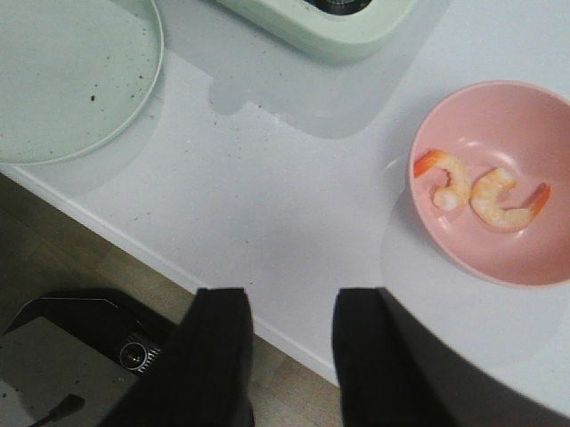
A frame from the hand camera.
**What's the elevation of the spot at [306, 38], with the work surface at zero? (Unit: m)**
0.043 m

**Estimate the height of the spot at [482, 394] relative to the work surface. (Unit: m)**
0.238 m

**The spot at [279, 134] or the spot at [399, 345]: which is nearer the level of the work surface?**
the spot at [279, 134]

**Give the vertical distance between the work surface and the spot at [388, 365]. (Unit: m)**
0.225 m

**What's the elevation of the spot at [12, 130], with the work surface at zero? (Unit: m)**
0.000 m

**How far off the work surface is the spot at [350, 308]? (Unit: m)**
0.207 m

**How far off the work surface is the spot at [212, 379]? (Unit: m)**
0.228 m

